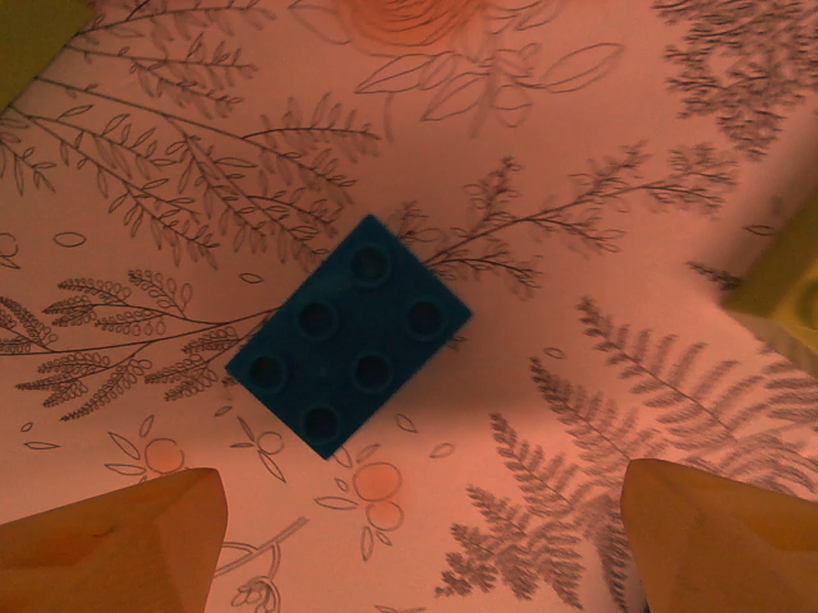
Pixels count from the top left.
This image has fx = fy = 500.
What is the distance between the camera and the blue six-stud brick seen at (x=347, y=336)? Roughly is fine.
4 inches
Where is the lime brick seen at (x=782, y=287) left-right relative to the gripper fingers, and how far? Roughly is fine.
right: 3 inches
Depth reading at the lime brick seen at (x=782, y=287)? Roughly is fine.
4 inches
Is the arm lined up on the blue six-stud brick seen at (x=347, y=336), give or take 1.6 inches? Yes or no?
yes
